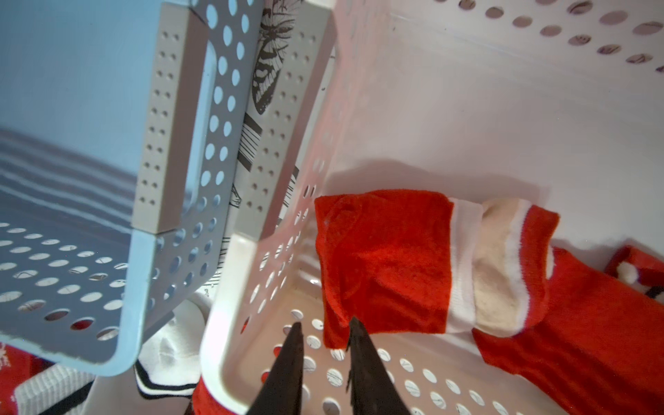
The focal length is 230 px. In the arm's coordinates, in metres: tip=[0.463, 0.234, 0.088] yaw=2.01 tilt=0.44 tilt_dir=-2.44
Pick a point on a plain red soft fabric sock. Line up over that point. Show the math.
Plain red soft fabric sock: at (384, 231)
Where the gripper would land: (332, 309)
Offset right in the picture: about 0.027 m
Offset up in the picture: about 0.035 m
Picture right, in the arm's axes = (cos(yaw), sin(yaw)) = (cos(2.01), sin(2.01)) = (-0.425, 0.905)
Picture up, in the arm's axes = (-sin(yaw), cos(yaw)) = (-0.905, -0.425)
Move = offset right * picture right + offset up * picture up = 0.027 * (-0.425, 0.905) + 0.035 * (-0.905, -0.425) = (-0.043, 0.010) m
Target = tip + move = (0.463, 0.234) + (-0.043, 0.010) = (0.420, 0.244) m
Length of the move = sqrt((-0.043)^2 + 0.010^2) = 0.044 m
Lined up to begin with (within 0.02 m)? 0.044 >= 0.02, so no
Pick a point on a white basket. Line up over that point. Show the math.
White basket: at (473, 108)
Where the gripper would land: (332, 309)
Offset right in the picture: about 0.085 m
Offset up in the picture: about 0.105 m
Picture right, in the arm's axes = (cos(yaw), sin(yaw)) = (cos(2.01), sin(2.01)) = (-0.425, 0.905)
Picture up, in the arm's axes = (-sin(yaw), cos(yaw)) = (-0.905, -0.425)
Move = offset right * picture right + offset up * picture up = 0.085 * (-0.425, 0.905) + 0.105 * (-0.905, -0.425) = (-0.131, 0.032) m
Target = tip + move = (0.463, 0.234) + (-0.131, 0.032) = (0.332, 0.266) m
Length of the move = sqrt((-0.131)^2 + 0.032^2) = 0.135 m
Lined up to begin with (within 0.02 m)? 0.135 >= 0.02, so no
